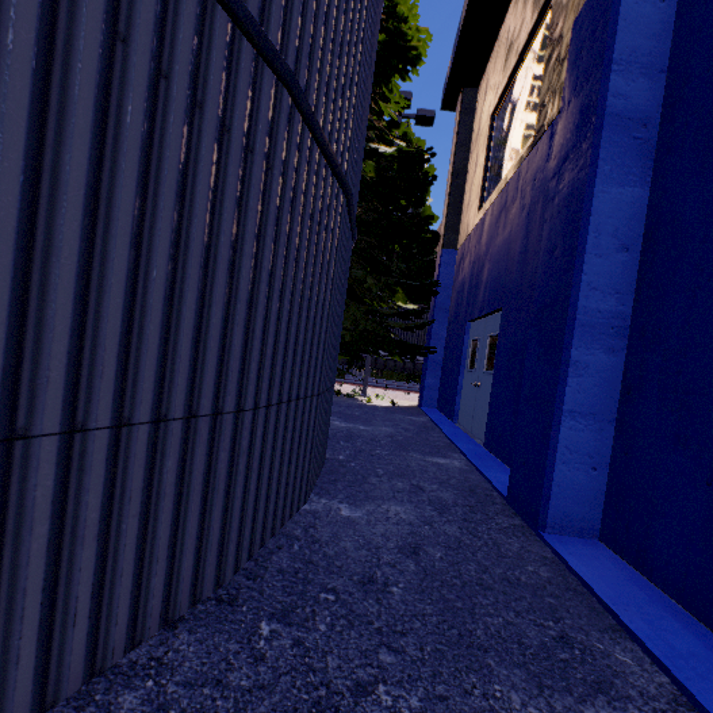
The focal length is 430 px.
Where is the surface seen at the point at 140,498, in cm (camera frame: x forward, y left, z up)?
(174, 88, -58)

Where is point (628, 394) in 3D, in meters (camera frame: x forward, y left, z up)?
(3.52, -2.23, -0.32)

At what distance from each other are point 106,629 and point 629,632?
2.62m

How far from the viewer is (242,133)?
2.09 meters

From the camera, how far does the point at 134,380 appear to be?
1.65 m

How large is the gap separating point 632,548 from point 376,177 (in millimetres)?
9527

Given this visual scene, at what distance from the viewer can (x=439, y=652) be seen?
78.7 inches

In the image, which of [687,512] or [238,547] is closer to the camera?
[238,547]

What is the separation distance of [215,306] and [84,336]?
0.67m

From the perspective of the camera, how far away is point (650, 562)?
2.97 metres

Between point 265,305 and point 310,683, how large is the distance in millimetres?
1812

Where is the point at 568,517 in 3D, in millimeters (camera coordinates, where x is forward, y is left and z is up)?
(3653, -1823, -1388)

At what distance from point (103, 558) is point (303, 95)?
251 cm

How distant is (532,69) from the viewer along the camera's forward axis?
8284 millimetres

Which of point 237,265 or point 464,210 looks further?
point 464,210

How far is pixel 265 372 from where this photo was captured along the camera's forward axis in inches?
101

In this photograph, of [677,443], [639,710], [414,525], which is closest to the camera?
[639,710]

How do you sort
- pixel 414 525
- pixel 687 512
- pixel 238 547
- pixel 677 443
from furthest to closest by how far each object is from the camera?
pixel 414 525, pixel 677 443, pixel 687 512, pixel 238 547

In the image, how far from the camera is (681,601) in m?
2.64

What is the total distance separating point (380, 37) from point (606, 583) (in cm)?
1131

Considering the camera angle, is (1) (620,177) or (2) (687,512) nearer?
(2) (687,512)

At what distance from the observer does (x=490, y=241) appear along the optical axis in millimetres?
9248

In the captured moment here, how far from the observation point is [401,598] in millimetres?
2432
